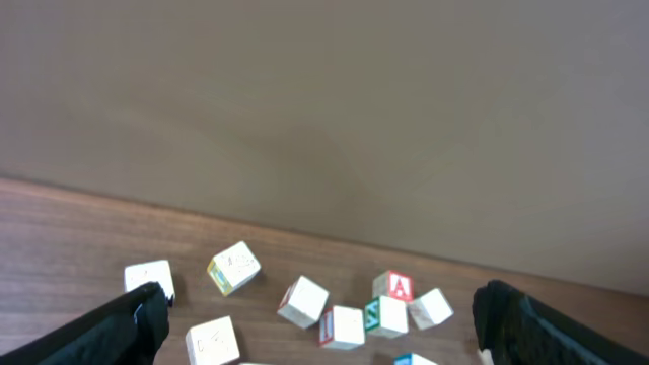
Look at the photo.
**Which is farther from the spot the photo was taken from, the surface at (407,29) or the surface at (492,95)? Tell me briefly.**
The surface at (492,95), by depth.

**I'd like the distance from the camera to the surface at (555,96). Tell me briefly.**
About 0.239 m from the camera.

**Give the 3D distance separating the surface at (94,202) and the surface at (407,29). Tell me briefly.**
Looks like 0.285 m.

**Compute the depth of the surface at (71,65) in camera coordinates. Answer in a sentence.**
The camera is 0.197 m from the surface at (71,65).

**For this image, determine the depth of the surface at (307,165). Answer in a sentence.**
It's 0.286 m away.

